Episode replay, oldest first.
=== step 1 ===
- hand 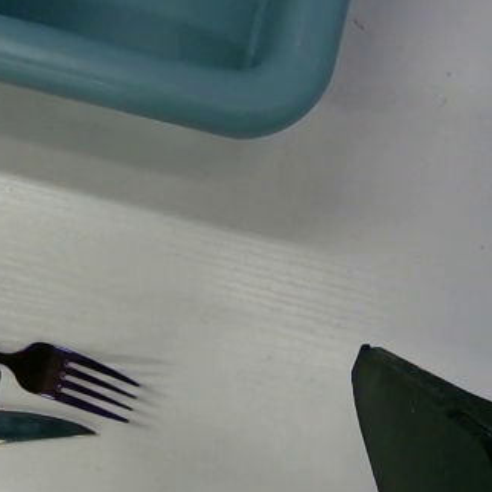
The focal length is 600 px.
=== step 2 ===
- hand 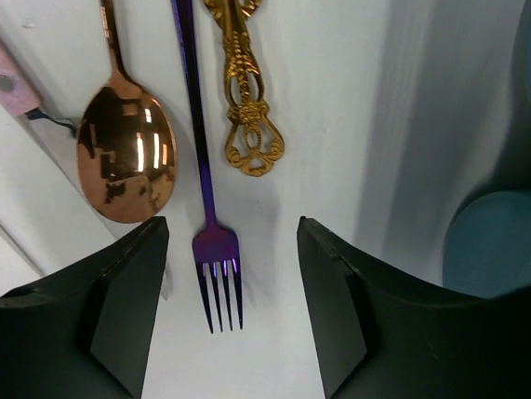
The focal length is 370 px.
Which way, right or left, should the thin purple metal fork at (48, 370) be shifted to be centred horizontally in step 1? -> right
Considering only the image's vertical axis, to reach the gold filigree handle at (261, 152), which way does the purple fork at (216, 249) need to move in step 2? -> up
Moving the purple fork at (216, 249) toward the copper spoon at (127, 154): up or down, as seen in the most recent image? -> up
